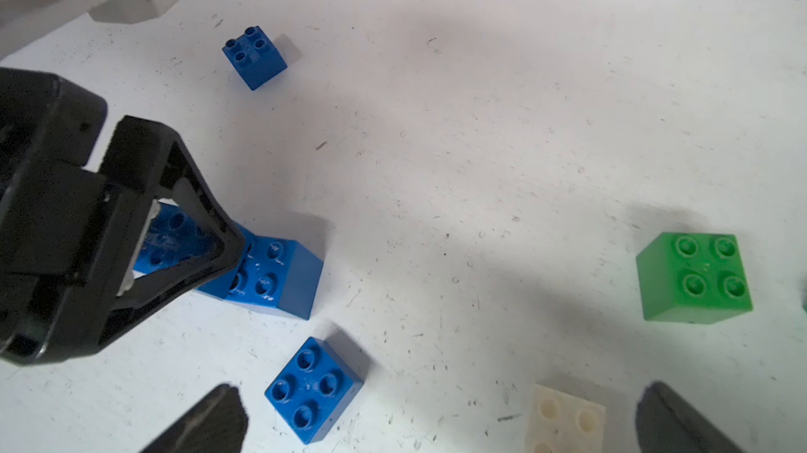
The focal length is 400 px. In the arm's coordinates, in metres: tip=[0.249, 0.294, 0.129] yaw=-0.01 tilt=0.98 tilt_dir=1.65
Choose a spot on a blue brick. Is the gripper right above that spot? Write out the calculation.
Blue brick: pixel (274, 282)
Where the gripper would land: (473, 410)
Error right in the picture ≈ -0.093 m
Error up in the picture ≈ 0.050 m
Picture right, in the arm's axes = (cos(yaw), sin(yaw)) = (cos(-0.01), sin(-0.01)) = (1.000, -0.010)
Picture up, in the arm's axes = (-sin(yaw), cos(yaw)) = (0.010, 1.000)
Move = error right * picture right + error up * picture up = -0.093 * (1.000, -0.010) + 0.050 * (0.010, 1.000) = (-0.092, 0.051) m
Target = tip + move = (0.249, 0.294) + (-0.092, 0.051) = (0.157, 0.345) m
Distance to move = sqrt((-0.092)^2 + 0.051^2) = 0.105 m
Lined up (within 0.02 m)? 0.105 >= 0.02, so no
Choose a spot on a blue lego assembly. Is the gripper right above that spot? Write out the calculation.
Blue lego assembly: pixel (314, 389)
Where the gripper would land: (473, 410)
Error right in the picture ≈ -0.074 m
Error up in the picture ≈ 0.008 m
Picture right, in the arm's axes = (cos(yaw), sin(yaw)) = (cos(-0.01), sin(-0.01)) = (1.000, -0.010)
Picture up, in the arm's axes = (-sin(yaw), cos(yaw)) = (0.010, 1.000)
Move = error right * picture right + error up * picture up = -0.074 * (1.000, -0.010) + 0.008 * (0.010, 1.000) = (-0.074, 0.009) m
Target = tip + move = (0.249, 0.294) + (-0.074, 0.009) = (0.175, 0.303) m
Distance to move = sqrt((-0.074)^2 + 0.009^2) = 0.075 m
Lined up (within 0.02 m)? 0.075 >= 0.02, so no
